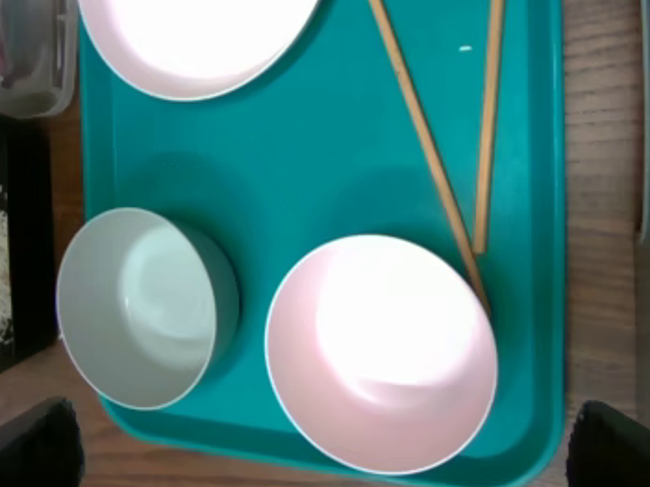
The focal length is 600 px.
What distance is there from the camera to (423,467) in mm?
295

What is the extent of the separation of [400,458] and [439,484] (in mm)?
39

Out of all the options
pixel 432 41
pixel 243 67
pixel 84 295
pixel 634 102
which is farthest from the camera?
pixel 84 295

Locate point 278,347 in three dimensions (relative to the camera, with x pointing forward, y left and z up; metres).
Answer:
(0.327, 0.025, -0.055)

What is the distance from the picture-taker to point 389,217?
338 mm

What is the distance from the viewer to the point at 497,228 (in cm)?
31.6

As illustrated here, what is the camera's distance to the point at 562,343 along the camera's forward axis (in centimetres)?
29.7

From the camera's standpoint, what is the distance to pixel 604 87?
0.292 metres

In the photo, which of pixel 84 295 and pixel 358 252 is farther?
pixel 84 295

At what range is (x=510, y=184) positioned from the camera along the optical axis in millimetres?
311

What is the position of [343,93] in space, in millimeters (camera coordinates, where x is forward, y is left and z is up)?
(342, -11, 87)

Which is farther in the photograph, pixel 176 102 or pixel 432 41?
pixel 176 102

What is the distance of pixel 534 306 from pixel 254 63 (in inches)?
8.30

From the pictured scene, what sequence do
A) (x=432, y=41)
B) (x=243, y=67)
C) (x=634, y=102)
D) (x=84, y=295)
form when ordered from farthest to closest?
(x=84, y=295) > (x=243, y=67) > (x=432, y=41) > (x=634, y=102)

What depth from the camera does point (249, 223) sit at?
1.229ft

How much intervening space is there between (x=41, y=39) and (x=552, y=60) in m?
0.340

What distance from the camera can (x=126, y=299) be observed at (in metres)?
0.411

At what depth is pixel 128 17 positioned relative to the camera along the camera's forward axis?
39.1cm

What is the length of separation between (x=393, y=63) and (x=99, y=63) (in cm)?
20.8

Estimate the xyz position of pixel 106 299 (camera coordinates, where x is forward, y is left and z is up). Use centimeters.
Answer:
(40.3, 14.6, -3.7)

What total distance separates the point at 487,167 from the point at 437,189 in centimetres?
2.9

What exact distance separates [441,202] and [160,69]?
20.2cm

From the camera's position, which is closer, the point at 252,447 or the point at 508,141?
the point at 508,141
